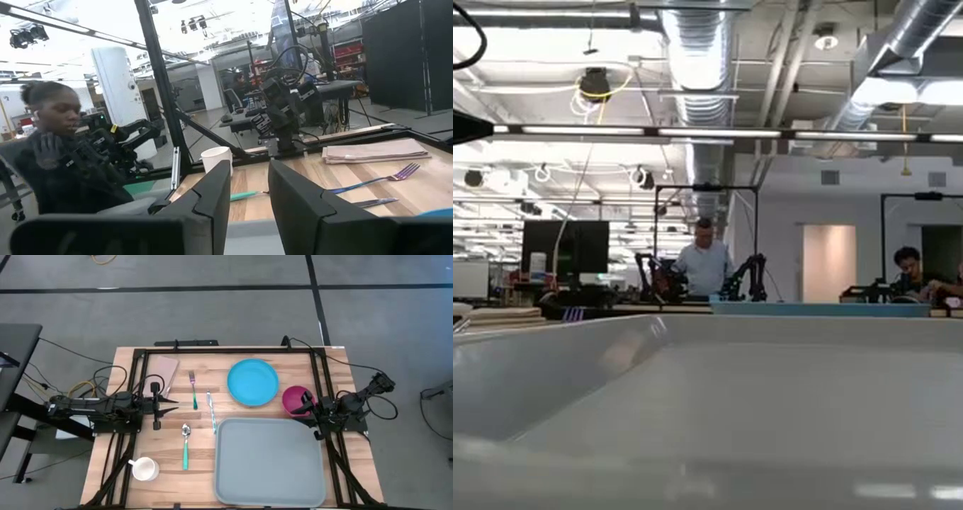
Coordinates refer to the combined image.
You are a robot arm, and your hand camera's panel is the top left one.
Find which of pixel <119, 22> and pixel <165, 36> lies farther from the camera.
Pixel <165, 36>

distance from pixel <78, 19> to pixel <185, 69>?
6.4 feet

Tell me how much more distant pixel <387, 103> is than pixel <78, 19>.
2.6 feet

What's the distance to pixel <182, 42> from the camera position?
14.9 feet

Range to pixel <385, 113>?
12.7 feet

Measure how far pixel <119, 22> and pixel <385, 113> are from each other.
14.8 feet

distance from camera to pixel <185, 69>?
15.2 feet

